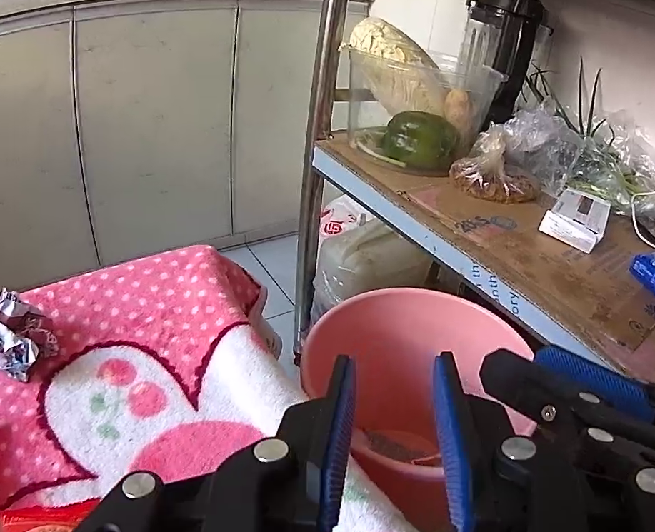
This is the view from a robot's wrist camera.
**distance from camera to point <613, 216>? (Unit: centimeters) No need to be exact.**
52 centimeters.

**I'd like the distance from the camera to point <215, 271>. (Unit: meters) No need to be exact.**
0.40 meters.

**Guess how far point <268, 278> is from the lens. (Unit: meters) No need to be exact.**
1.20 meters.

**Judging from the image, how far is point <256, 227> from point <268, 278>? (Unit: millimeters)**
178 millimeters.

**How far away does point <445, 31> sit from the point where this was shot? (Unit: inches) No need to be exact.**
34 inches.

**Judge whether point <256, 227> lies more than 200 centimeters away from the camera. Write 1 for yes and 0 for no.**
0

